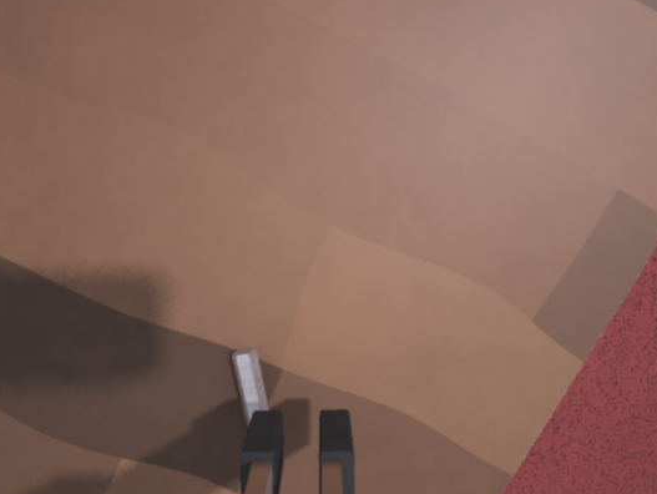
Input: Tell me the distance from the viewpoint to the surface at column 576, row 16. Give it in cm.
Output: It's 12.5 centimetres away.
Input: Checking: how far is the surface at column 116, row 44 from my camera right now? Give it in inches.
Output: Maybe 4.8 inches.
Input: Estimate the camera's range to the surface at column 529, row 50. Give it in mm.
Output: Maybe 126 millimetres.
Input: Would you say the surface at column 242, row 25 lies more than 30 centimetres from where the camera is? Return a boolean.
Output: False
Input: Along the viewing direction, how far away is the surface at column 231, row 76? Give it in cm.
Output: Close to 12.5 centimetres.
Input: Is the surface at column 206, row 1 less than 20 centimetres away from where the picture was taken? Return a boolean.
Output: True
